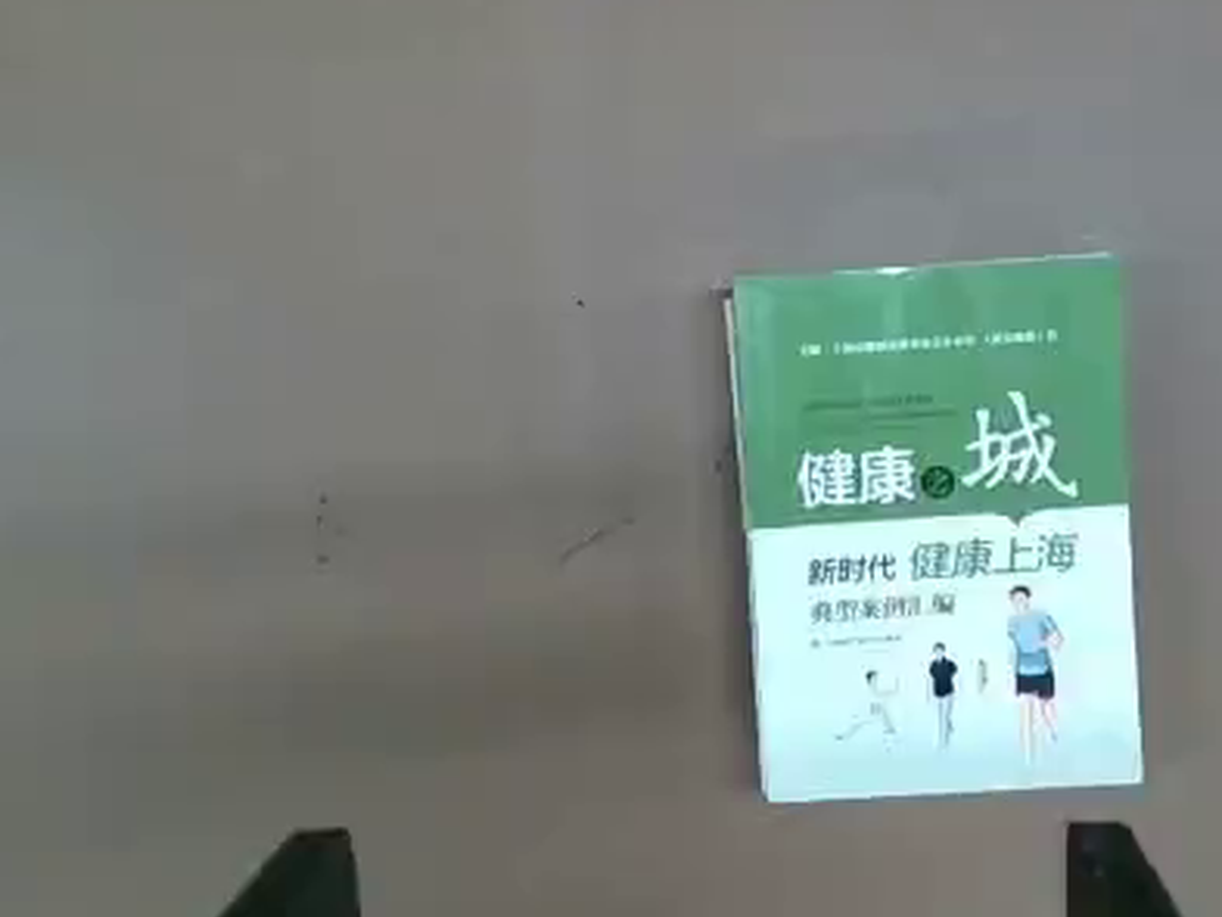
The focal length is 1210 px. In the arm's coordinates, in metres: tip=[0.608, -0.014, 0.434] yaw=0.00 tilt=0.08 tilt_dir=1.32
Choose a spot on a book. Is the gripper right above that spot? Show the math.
Book: at (931, 449)
Where the gripper would land: (754, 498)
Offset right in the picture ≈ 0.079 m
Offset up in the picture ≈ 0.021 m
Picture right, in the arm's axes = (cos(yaw), sin(yaw)) = (cos(0.00), sin(0.00)) = (1.000, 0.000)
Picture up, in the arm's axes = (-sin(yaw), cos(yaw)) = (0.000, 1.000)
Move = offset right × picture right + offset up × picture up = 0.079 × (1.000, 0.000) + 0.021 × (0.000, 1.000) = (0.079, 0.021) m
Goal = tip + move = (0.608, -0.014) + (0.079, 0.021) = (0.687, 0.007) m
Length of the move = √(0.079² + 0.021²) = 0.082 m
Lined up (within 0.02 m)? 0.082 ≥ 0.02, so no
